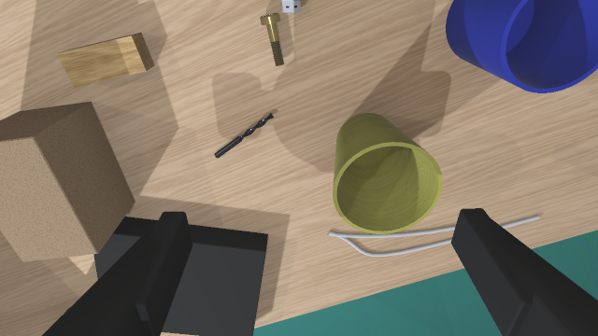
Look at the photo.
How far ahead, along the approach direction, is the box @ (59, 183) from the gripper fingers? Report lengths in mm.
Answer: About 136 millimeters, forward only.
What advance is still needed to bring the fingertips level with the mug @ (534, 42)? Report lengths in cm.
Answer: About 19.5 centimeters, forward only.
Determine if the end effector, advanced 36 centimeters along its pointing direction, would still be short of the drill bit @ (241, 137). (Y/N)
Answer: N
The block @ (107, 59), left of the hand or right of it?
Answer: The block @ (107, 59)? left.
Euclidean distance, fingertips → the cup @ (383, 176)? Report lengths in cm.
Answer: Something like 22.2 centimeters.
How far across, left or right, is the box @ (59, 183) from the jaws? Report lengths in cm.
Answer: 18.7 centimeters to the left to line up with the box @ (59, 183).
